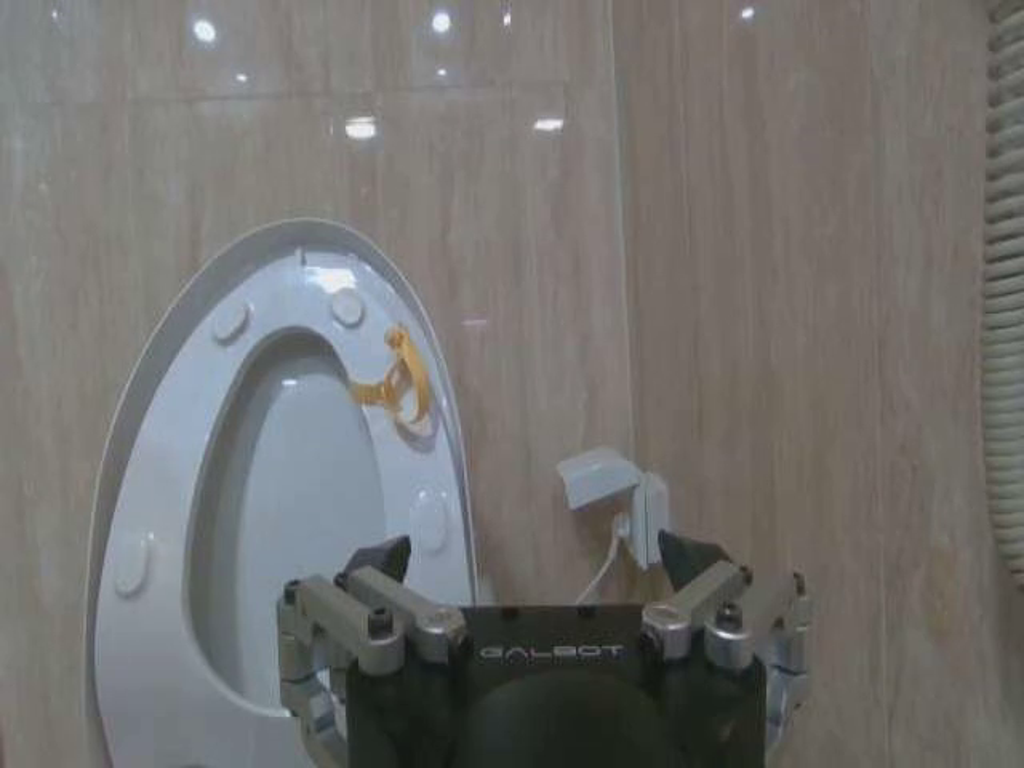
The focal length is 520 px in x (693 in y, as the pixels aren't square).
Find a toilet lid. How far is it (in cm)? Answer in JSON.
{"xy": [285, 436], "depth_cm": 59.0}
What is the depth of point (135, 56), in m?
0.80
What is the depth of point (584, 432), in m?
0.89
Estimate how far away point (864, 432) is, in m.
0.38
